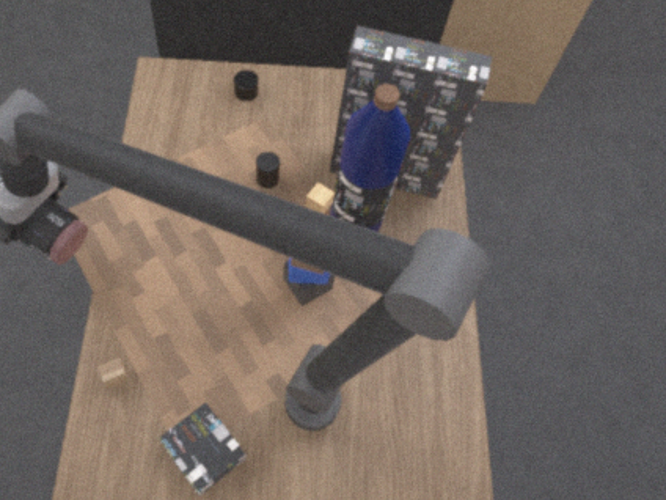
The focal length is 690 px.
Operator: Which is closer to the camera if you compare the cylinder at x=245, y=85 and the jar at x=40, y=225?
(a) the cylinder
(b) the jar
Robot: b
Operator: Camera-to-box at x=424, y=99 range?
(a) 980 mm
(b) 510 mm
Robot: a
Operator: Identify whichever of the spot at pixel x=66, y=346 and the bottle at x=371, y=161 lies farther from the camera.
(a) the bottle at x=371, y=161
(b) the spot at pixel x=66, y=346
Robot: b
